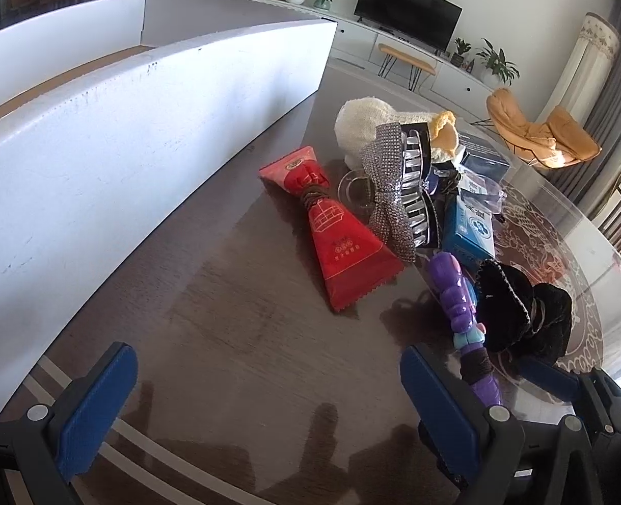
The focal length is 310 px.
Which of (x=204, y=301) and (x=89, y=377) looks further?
(x=204, y=301)

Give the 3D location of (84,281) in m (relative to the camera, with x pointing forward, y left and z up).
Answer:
(0.120, 0.105, -0.014)

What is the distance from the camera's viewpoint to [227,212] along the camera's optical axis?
0.195 metres

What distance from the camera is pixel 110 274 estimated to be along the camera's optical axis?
0.141m

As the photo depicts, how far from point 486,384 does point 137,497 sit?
0.176m

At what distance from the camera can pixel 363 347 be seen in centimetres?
16.4

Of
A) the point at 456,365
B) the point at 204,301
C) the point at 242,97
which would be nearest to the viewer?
the point at 204,301

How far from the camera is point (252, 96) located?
8.22 inches

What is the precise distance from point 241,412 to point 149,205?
0.115 m

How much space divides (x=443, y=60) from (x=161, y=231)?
2.878m

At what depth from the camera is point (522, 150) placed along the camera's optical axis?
1.560m

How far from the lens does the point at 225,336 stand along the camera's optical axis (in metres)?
0.144

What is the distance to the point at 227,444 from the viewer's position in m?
0.112

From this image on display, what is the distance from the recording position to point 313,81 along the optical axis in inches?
13.39

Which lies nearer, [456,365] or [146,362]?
[146,362]

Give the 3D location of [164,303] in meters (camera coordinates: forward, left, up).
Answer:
(0.144, 0.073, -0.026)

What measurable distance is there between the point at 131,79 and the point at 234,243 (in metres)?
0.111

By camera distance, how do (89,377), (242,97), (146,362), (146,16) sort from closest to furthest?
(89,377) → (146,362) → (242,97) → (146,16)

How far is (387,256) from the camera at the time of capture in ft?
0.561

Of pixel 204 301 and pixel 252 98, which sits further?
pixel 252 98

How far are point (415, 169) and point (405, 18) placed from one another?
2.911 m

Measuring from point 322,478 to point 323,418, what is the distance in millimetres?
30

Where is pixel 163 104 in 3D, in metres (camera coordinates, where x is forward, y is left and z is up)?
(0.118, 0.064, 0.068)
